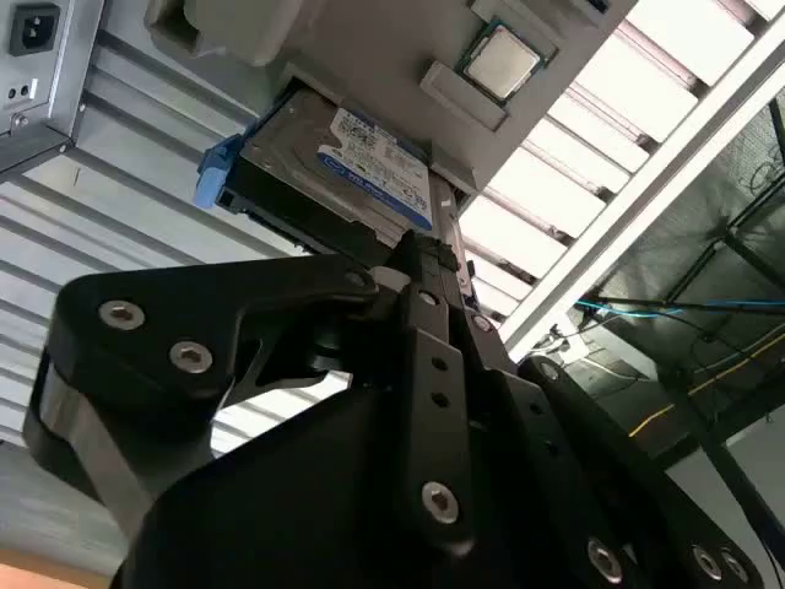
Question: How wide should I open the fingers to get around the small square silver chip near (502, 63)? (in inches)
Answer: 1.3 inches

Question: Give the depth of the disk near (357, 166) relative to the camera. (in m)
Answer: 0.216 metres

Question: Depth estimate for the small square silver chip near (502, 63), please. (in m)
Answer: 0.270 metres

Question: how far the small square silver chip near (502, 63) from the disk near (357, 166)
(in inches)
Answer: 4.7 inches

